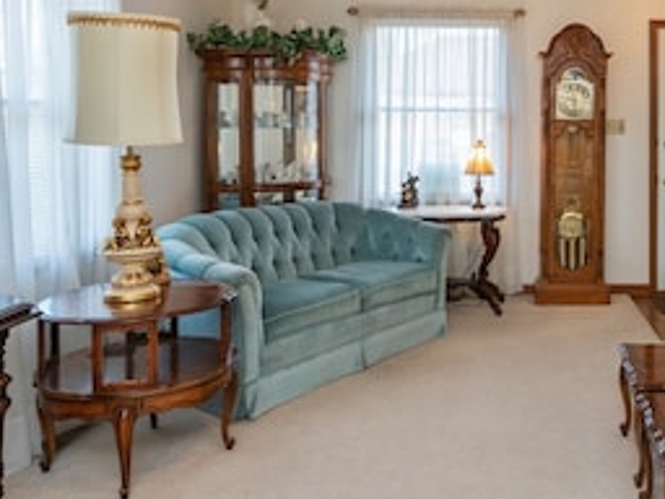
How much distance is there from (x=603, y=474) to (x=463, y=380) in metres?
1.25

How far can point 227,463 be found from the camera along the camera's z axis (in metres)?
3.39

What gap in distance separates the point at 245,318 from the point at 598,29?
3444 millimetres

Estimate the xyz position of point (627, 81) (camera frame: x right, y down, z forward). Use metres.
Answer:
(2.21, -1.25, 5.29)

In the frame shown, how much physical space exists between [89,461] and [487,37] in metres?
3.71

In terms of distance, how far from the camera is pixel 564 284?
17.9 feet

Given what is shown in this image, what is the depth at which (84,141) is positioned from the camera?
125 inches

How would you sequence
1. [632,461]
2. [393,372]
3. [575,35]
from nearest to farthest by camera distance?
[632,461] < [393,372] < [575,35]

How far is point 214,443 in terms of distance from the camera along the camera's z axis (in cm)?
361

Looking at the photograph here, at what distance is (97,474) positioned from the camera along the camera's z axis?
11.2 ft

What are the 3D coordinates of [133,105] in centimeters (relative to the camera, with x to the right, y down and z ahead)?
(-72, -56, 311)

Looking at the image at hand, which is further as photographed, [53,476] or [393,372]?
[393,372]

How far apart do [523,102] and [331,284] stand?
220 cm

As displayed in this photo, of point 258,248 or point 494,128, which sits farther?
point 494,128

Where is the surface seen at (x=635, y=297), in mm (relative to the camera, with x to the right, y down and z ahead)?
(2296, 392, 5484)

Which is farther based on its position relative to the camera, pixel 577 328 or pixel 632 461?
pixel 577 328

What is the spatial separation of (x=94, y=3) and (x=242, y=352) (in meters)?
1.86

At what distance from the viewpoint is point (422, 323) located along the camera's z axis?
474 centimetres

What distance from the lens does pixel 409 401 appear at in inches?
153

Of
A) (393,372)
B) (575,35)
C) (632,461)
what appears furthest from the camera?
(575,35)

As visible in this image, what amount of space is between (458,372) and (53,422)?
1909 mm

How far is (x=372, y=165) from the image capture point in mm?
5707

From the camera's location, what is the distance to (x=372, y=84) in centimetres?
565
